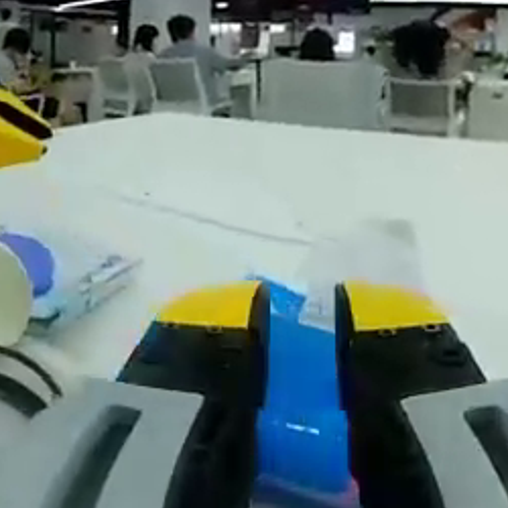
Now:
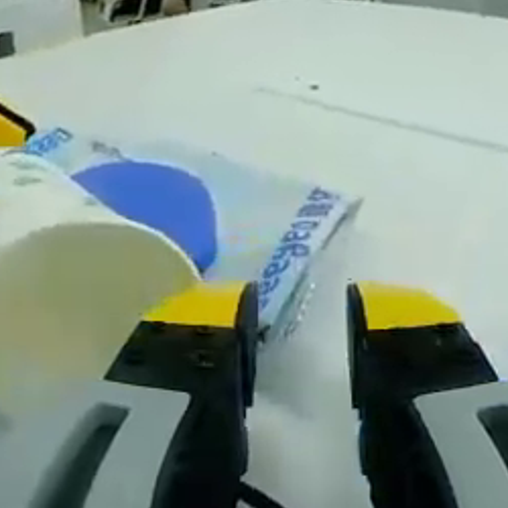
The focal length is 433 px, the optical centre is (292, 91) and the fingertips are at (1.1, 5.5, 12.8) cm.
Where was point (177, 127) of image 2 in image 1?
[51, 214]
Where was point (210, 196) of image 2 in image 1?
[53, 254]
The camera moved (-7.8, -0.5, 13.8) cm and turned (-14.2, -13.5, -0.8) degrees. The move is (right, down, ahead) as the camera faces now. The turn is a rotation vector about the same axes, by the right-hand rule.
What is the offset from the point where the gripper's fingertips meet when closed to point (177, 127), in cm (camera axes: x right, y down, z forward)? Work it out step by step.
In image 1: (51, 214)
Lens distortion: too large to triangulate
Depth ≈ 34.0 cm
Right of the camera ≈ -9.3 cm
Down from the camera ≈ 2.9 cm
Offset = (right, down, depth) - fingertips = (-9.3, 2.9, 34.0) - (1.1, 5.5, 12.8) = (-10.4, -2.6, 21.2) cm
Is that point where the fingertips would close? no
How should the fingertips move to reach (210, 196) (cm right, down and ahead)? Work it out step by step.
In image 1: (53, 254)
Lens distortion: too large to triangulate
Depth ≈ 20.9 cm
Right of the camera ≈ -4.1 cm
Down from the camera ≈ 5.2 cm
Offset = (right, down, depth) - fingertips = (-4.1, 5.2, 20.9) - (1.1, 5.5, 12.8) = (-5.2, -0.3, 8.1) cm
Is that point where the fingertips would close? no
